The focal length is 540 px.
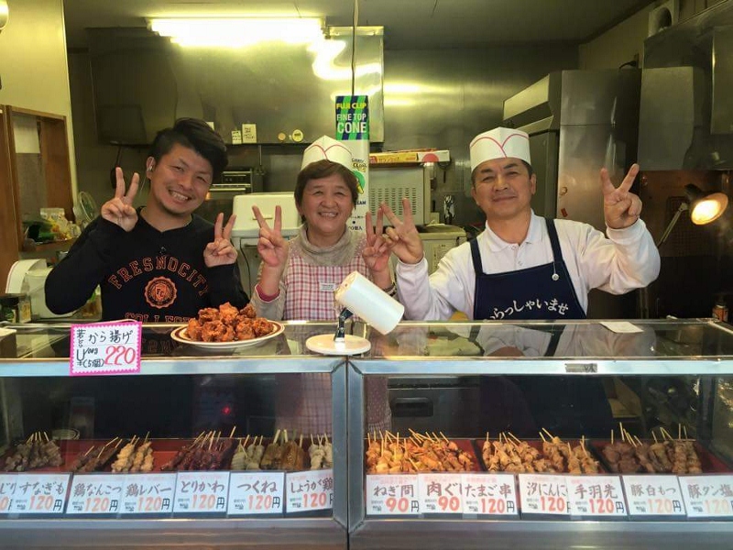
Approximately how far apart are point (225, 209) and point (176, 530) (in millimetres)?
4836

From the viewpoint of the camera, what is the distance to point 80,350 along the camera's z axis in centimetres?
125

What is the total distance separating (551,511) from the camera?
1287mm

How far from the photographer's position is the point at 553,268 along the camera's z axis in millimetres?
2094

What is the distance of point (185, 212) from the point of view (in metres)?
2.05

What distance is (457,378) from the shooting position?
1600 millimetres

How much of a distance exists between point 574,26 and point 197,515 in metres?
5.70

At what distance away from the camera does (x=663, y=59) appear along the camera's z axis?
10.7 feet

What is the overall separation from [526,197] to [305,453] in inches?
50.0

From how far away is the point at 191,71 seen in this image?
217 inches

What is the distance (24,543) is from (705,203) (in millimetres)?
2956

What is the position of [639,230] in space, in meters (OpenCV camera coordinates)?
(0.90, -0.15, 1.79)

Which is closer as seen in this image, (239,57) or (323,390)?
(323,390)

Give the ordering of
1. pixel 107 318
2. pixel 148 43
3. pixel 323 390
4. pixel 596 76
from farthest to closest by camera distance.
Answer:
pixel 148 43, pixel 596 76, pixel 107 318, pixel 323 390

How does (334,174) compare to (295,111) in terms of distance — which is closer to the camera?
(334,174)

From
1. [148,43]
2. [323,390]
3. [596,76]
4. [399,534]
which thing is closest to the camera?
[399,534]

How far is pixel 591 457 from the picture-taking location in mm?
1523

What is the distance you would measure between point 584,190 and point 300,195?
2.76 metres

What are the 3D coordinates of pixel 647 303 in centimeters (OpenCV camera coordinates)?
(198, 20, 382)

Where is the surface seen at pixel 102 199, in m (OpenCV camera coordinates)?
(-3.10, -0.89, 6.35)

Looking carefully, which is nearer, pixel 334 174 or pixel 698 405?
pixel 698 405

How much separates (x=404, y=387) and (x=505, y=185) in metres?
0.95

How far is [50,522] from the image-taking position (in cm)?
130
